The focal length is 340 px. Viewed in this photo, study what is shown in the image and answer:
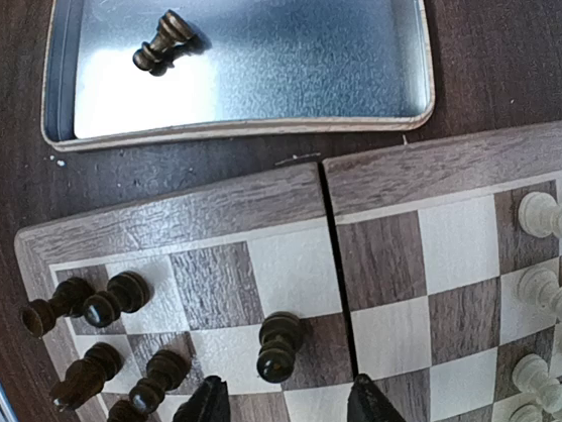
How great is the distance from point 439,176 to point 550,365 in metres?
0.105

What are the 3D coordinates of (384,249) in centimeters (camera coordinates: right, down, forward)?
(3.4, 1.3, 11.0)

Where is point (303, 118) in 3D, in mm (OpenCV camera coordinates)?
(8, -33, 120)

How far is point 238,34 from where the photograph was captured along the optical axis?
129mm

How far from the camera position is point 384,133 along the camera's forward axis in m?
0.129

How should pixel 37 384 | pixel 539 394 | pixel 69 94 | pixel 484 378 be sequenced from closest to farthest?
pixel 539 394 < pixel 484 378 < pixel 69 94 < pixel 37 384

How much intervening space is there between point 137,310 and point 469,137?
13.3cm

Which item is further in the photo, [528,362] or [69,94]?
[69,94]

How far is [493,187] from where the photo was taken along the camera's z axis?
10.3cm

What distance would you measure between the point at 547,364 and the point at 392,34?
6.21 inches

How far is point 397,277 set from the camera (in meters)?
0.110

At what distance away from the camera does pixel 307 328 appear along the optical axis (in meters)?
0.116

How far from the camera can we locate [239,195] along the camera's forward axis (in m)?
0.112

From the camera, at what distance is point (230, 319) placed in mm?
118

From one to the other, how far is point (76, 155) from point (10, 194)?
5.7 centimetres

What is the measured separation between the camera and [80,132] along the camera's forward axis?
0.462ft

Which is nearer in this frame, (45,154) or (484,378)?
(484,378)

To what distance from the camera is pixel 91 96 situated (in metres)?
0.138

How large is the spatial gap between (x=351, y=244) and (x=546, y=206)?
0.232 feet

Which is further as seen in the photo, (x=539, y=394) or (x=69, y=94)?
(x=69, y=94)

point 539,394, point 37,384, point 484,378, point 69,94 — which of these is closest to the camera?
point 539,394

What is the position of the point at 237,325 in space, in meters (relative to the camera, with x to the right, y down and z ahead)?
(-0.016, 0.041, 0.118)

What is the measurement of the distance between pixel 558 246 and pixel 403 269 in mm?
68
